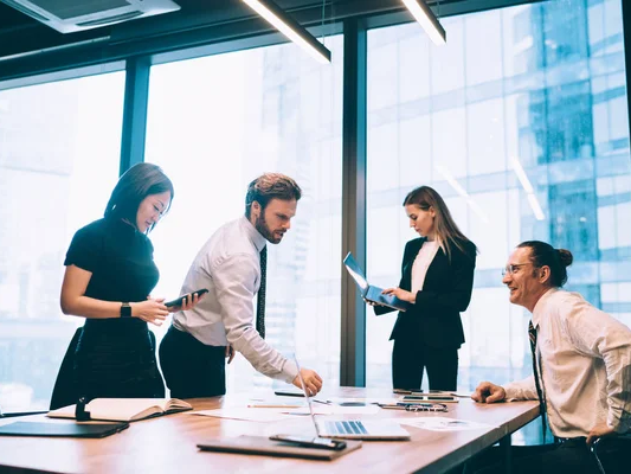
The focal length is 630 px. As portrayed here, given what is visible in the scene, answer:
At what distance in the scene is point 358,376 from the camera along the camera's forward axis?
356 cm

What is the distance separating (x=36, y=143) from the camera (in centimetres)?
486

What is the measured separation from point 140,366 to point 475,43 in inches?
103

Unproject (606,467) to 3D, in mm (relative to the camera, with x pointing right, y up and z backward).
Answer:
(854, -675, -1840)

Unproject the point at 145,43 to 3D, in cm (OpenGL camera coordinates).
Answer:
(-116, 132, -436)

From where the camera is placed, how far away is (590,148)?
3.24 m

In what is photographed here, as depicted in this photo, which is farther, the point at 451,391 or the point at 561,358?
the point at 451,391

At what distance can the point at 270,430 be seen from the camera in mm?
1355

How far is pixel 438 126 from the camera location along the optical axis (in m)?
3.66

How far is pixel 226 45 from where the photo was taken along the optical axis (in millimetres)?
4197

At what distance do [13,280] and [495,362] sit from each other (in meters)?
3.49

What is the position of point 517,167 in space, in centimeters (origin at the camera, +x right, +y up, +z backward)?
(110, 38, -342)

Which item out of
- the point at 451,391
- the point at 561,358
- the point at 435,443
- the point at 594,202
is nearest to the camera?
the point at 435,443

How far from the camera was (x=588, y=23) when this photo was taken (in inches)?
132

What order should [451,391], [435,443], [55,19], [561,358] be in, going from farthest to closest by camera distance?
[55,19] > [451,391] > [561,358] > [435,443]

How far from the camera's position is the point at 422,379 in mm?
3058

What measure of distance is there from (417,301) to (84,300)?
1498 mm

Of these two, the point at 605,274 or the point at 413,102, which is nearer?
the point at 605,274

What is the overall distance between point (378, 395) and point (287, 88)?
2433 millimetres

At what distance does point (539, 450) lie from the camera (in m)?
2.01

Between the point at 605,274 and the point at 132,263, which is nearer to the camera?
the point at 132,263

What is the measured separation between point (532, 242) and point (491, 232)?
1.11 meters

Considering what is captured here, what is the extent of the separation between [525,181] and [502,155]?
20 centimetres
